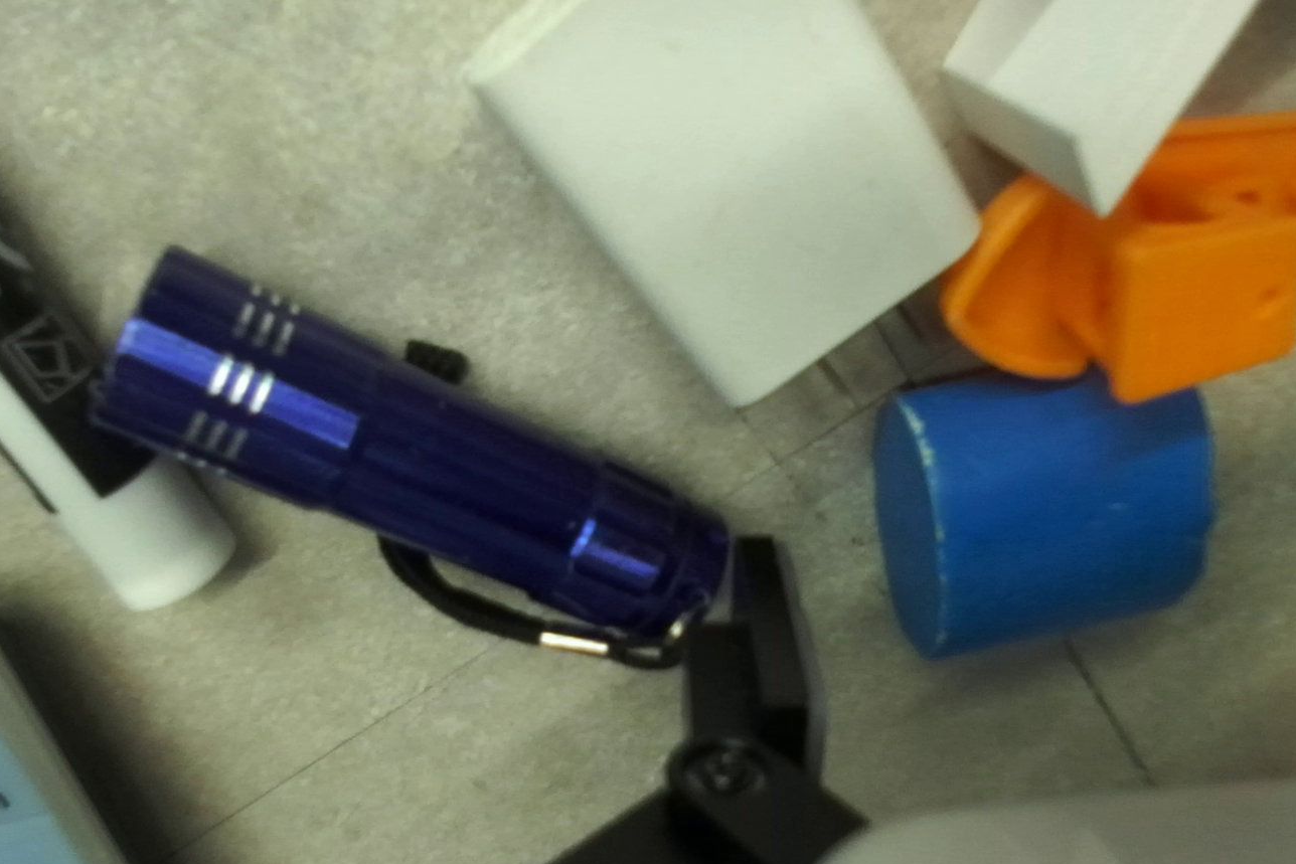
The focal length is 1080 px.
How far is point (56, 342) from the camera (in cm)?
13.7
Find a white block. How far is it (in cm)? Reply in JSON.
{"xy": [710, 119], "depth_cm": 12.0}
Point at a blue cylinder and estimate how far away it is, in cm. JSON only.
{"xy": [240, 386], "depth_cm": 13.0}
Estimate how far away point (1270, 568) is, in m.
0.20
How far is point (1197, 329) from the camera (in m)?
0.13
